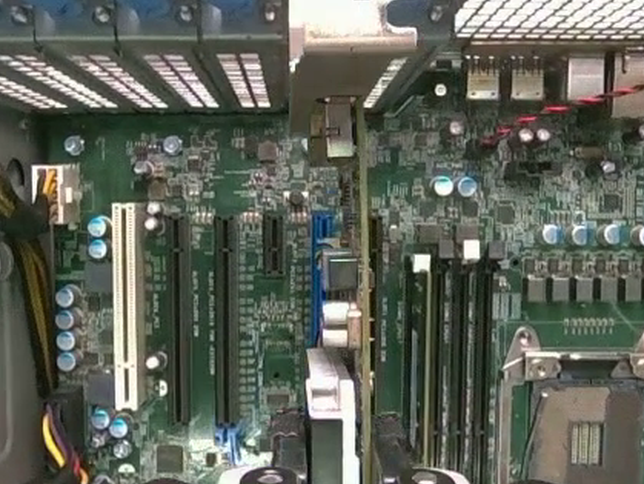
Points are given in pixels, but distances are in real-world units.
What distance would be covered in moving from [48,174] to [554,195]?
207mm

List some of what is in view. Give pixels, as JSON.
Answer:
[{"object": "gpu", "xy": [331, 381]}]

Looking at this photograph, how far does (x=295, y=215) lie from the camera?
259 millimetres

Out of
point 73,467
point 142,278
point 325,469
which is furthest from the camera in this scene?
point 142,278

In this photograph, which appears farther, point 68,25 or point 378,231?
point 378,231

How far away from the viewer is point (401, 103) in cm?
25.3

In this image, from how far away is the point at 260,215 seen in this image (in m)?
0.259

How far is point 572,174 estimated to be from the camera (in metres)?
0.262

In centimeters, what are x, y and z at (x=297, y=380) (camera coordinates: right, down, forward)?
(-1.1, 6.0, 26.1)

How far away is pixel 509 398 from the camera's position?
264 mm

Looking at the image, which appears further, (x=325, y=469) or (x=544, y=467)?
(x=544, y=467)

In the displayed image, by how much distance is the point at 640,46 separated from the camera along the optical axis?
22.6 cm

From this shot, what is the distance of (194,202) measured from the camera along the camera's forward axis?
257 mm

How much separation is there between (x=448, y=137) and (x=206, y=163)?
4.00 inches

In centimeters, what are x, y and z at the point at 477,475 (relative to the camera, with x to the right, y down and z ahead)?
(6.8, 10.2, 26.4)

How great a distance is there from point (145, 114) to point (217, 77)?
0.078m

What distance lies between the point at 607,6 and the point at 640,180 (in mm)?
102

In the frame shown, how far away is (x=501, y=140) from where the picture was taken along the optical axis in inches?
10.18
